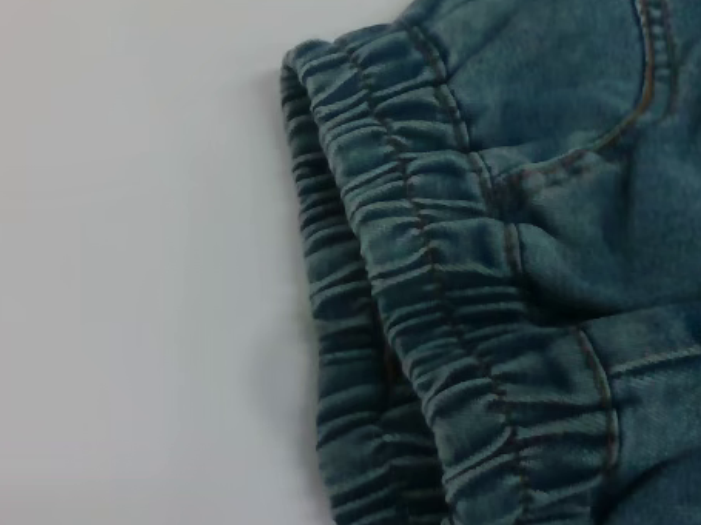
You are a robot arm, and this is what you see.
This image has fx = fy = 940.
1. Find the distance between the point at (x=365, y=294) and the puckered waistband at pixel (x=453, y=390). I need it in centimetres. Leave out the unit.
3.9
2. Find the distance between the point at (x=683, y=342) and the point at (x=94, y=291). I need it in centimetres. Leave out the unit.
16.1
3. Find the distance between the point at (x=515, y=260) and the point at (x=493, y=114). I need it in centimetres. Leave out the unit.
5.3
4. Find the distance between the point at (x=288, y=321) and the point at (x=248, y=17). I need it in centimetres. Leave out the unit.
11.4
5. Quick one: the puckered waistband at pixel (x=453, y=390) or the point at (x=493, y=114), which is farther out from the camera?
point at (x=493, y=114)
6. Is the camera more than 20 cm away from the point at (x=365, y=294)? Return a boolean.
true
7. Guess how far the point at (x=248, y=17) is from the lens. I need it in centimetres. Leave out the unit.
31.9
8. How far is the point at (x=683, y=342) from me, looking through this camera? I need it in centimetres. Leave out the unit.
23.3
